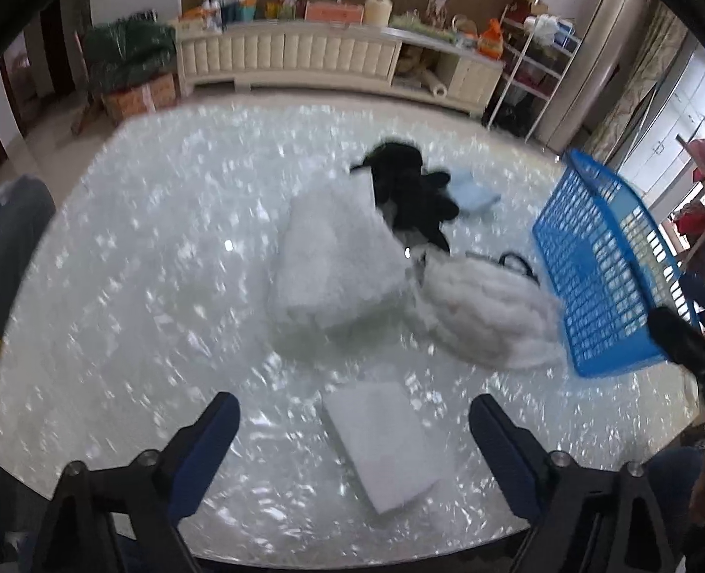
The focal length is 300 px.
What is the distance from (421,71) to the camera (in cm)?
139.2

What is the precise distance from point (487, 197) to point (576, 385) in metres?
0.237

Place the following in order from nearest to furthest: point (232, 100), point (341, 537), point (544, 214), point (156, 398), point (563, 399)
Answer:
point (341, 537), point (156, 398), point (563, 399), point (544, 214), point (232, 100)

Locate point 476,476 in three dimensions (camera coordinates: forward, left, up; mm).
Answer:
(184, -97, -144)

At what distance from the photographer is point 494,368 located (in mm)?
232

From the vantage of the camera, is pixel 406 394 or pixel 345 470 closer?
pixel 345 470

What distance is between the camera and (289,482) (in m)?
0.168

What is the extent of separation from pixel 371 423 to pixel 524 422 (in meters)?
0.140

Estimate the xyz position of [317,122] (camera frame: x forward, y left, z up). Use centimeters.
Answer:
(38.9, 4.9, 23.9)

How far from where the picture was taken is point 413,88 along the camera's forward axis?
134.7 centimetres

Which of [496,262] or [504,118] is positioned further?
[504,118]

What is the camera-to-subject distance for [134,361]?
188 mm

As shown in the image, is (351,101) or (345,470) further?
(351,101)

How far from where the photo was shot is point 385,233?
0.238 m

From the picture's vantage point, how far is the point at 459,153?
1.341 ft

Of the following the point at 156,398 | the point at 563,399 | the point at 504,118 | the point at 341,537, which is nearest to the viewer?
the point at 341,537

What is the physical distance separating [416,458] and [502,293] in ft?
0.509

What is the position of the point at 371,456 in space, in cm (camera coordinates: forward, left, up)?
(18.1, -1.3, -11.5)

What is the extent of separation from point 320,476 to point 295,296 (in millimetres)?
125

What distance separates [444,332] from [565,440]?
0.169 m

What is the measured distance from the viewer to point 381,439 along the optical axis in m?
0.188

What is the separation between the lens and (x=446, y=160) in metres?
0.388
